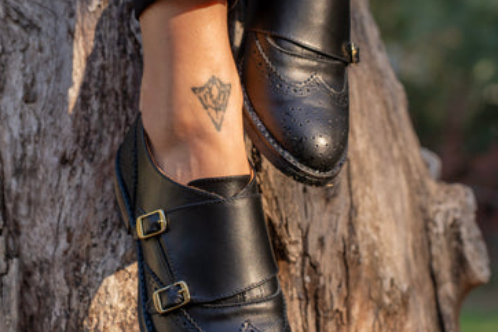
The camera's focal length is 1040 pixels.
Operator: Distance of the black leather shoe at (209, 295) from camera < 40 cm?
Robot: no
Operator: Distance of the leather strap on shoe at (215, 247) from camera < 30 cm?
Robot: no
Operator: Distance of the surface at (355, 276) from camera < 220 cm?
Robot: yes
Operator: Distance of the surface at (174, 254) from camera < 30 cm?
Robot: no
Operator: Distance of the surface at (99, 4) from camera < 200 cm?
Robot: yes
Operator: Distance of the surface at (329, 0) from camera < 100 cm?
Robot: yes
